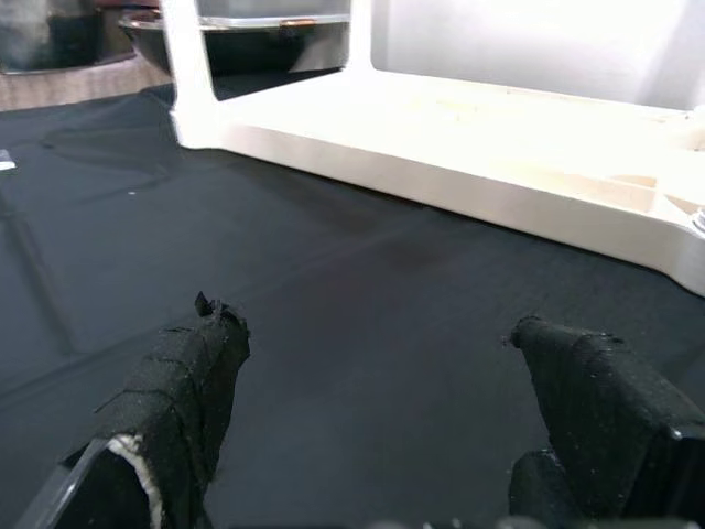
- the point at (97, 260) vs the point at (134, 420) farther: the point at (97, 260)
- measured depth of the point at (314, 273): 0.255 m
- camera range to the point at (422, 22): 0.744 m
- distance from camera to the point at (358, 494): 0.145 m
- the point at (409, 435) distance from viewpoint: 0.164 m
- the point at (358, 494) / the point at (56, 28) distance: 0.988 m
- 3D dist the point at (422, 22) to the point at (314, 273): 0.650 m
